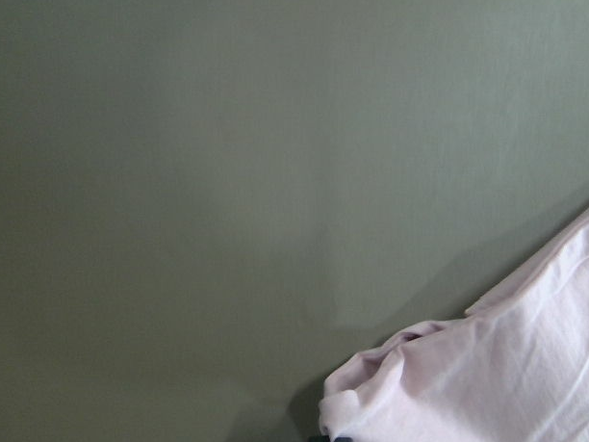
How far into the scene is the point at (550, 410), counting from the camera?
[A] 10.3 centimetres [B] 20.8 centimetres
B
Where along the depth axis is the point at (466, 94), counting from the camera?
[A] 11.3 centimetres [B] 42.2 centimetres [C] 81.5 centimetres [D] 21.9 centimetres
D
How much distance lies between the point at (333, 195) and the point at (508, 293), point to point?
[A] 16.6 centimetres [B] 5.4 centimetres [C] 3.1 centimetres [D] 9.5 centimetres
D
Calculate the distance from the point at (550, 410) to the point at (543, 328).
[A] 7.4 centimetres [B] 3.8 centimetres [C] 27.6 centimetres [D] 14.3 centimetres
B
